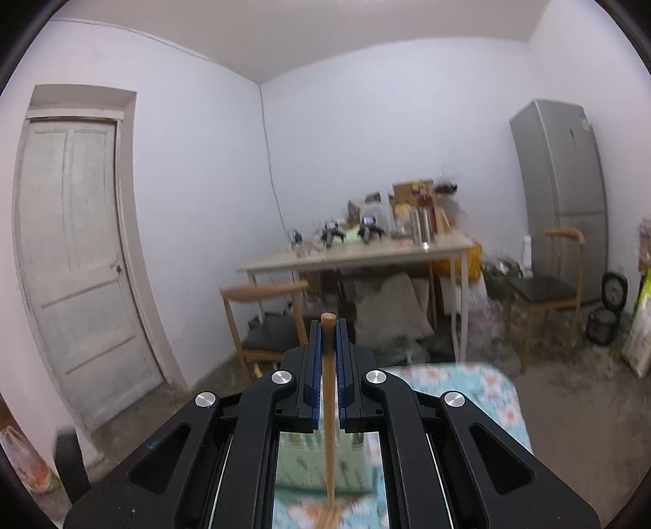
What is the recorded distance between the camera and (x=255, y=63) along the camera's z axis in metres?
1.904

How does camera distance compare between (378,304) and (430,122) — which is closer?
(378,304)

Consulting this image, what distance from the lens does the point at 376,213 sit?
1.612 m

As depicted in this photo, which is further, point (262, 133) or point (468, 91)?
point (262, 133)

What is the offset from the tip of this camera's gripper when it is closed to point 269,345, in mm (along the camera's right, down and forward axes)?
(-279, 307, 910)

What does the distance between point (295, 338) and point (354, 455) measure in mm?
861

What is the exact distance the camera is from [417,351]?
1.116 metres

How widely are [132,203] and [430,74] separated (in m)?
2.722

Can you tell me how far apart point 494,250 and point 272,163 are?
2.426 m

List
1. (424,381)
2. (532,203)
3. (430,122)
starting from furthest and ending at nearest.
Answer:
1. (430,122)
2. (532,203)
3. (424,381)

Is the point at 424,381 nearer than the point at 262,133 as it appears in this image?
Yes

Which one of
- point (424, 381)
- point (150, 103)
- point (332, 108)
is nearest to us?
point (424, 381)

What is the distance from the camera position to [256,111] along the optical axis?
2.302 metres

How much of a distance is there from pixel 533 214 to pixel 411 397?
2.372 m

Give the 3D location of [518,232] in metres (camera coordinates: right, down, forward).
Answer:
(1.709, -0.322, 1.822)

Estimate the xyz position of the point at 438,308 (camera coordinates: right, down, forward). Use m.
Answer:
(0.799, 0.312, 1.767)

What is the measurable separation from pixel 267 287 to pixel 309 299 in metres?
0.822

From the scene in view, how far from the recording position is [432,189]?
1.839m

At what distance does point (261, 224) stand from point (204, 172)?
0.813 metres

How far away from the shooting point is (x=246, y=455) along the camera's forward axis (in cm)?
4.6

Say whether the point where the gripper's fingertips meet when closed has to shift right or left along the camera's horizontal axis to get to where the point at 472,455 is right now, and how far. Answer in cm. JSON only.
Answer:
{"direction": "right", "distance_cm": 3.4}

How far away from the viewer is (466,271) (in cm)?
96.0

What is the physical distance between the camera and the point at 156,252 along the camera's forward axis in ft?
4.206

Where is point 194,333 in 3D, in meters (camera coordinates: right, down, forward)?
(-0.953, 0.454, 1.497)

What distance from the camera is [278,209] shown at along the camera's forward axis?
2.633 metres

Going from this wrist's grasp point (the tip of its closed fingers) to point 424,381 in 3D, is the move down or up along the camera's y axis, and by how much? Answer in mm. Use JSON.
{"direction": "down", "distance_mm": 219}

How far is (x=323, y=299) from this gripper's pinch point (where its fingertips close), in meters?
1.511
